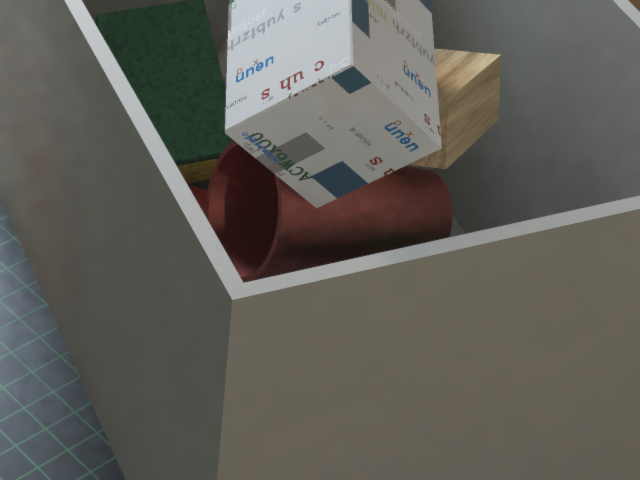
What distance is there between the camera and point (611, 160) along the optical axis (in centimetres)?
83.6

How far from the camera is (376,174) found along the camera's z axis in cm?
75.1

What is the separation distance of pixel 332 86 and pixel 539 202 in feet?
0.789

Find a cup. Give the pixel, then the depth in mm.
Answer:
(323,228), 774 mm

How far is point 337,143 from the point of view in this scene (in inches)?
28.91

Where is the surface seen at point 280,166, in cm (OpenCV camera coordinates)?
(-1.8, -3.3, 74.6)

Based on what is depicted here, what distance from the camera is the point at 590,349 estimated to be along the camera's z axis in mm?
735

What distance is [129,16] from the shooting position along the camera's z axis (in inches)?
36.30

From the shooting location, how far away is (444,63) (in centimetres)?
85.7

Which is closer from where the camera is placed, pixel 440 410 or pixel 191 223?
pixel 191 223

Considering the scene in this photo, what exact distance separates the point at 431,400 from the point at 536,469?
95 millimetres

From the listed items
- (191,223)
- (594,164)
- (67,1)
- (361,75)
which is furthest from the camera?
(594,164)

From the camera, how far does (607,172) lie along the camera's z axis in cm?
84.2

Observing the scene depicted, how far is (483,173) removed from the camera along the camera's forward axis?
0.966 metres

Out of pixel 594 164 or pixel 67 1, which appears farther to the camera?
pixel 594 164

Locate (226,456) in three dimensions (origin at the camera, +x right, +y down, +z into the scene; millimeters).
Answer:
(-38, 88, 679)

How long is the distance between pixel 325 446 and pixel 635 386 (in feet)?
0.521

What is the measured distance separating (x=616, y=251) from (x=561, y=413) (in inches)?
3.81
